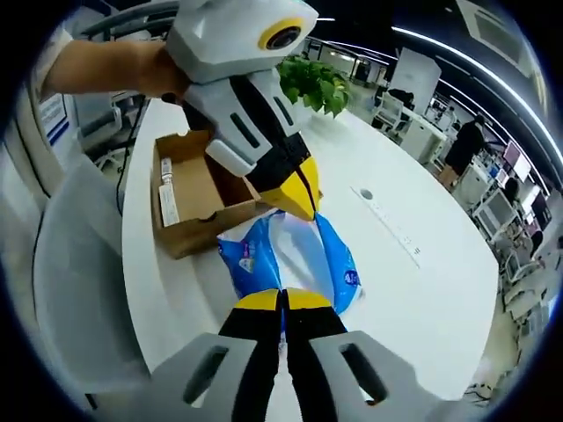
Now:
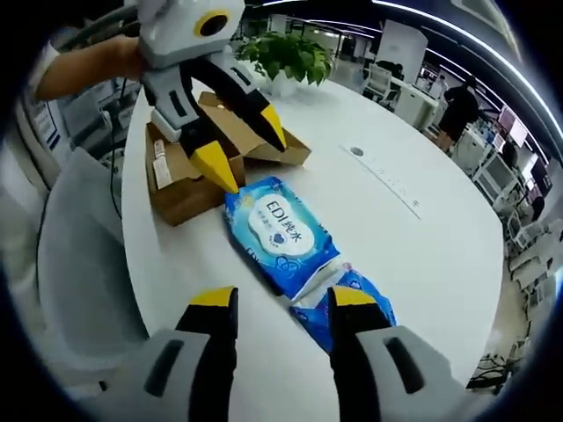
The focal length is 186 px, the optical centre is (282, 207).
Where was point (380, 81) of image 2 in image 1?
[391, 110]
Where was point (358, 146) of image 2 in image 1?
[368, 188]
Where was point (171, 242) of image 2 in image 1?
[172, 276]
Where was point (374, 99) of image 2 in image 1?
[383, 129]
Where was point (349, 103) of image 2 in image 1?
[363, 138]
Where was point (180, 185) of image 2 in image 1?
[187, 225]
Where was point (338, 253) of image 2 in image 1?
hidden
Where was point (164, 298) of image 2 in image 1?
[163, 330]
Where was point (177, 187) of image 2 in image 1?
[183, 226]
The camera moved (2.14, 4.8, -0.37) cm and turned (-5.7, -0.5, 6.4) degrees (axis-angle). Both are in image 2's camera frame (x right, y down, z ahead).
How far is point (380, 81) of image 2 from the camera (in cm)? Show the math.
Same point in image 1: (391, 110)
Lens distortion: too large to triangulate
Estimated depth: about 223.7 cm
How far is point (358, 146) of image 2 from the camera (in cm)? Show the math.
Same point in image 1: (368, 188)
Lens distortion: too large to triangulate
Estimated depth: about 49.2 cm
